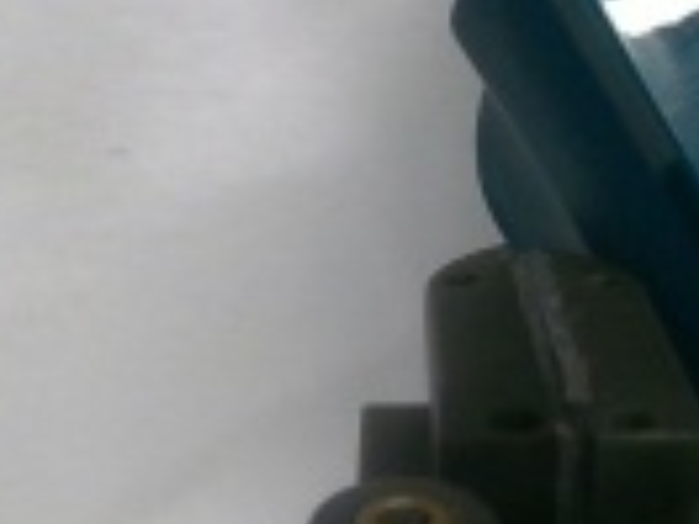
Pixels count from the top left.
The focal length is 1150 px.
In this image, is the surface at (267, 262) over 20 cm away from the camera?

no

Tell me the distance between the camera and the surface at (2, 510). Reply in plain English.

The depth of the surface at (2, 510) is 13.5 cm.

Quick one: depth of the surface at (108, 224)? Reply in plain English.

The camera is separated from the surface at (108, 224) by 14.8 cm.

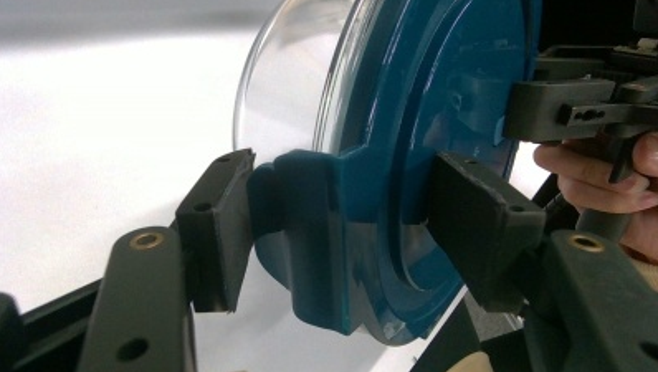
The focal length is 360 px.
In this image, is the surface at (235, 283) over 3 cm away from the camera?

yes

Tell me the distance between the camera and the surface at (151, 323). Reply in plain English.

The depth of the surface at (151, 323) is 5.5 cm.

Quick one: depth of the surface at (490, 276)? Reply in plain English.

The camera is separated from the surface at (490, 276) by 8.3 cm.

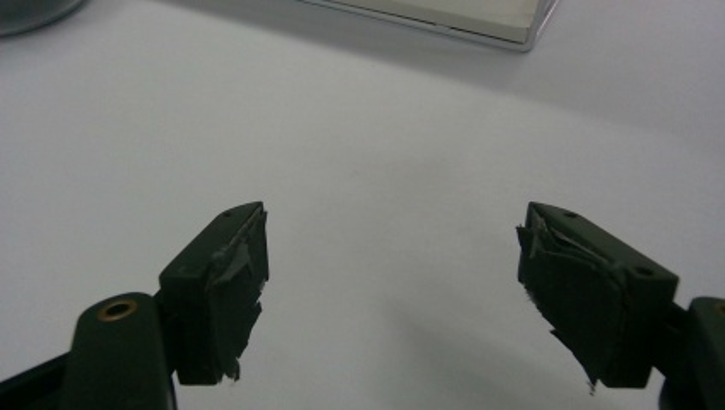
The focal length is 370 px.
In this image, is the surface at (389, 333) over 6 cm away from the camera?

yes

Tell me the distance between the camera and the surface at (19, 199). Reply in plain English.

The depth of the surface at (19, 199) is 20.2 cm.

Quick one: depth of the surface at (483, 267)? Reply in plain English.

The camera is separated from the surface at (483, 267) by 15.9 cm.

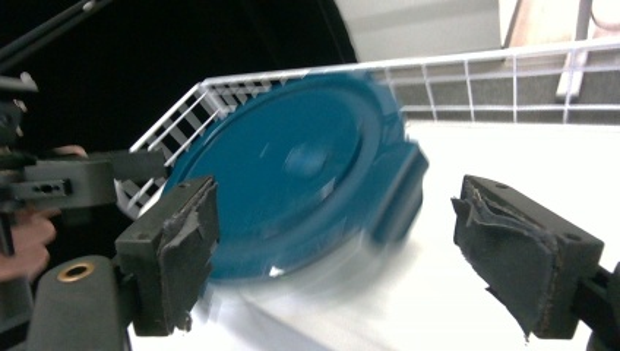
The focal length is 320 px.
In this image, is the surface at (432, 266) over 20 cm away from the camera?

yes

Tell me the distance between the camera and the surface at (367, 303). Reply in plain English.

The depth of the surface at (367, 303) is 36.3 cm.

Quick one: depth of the surface at (180, 189)? Reply in plain English.

The camera is separated from the surface at (180, 189) by 9.0 cm.

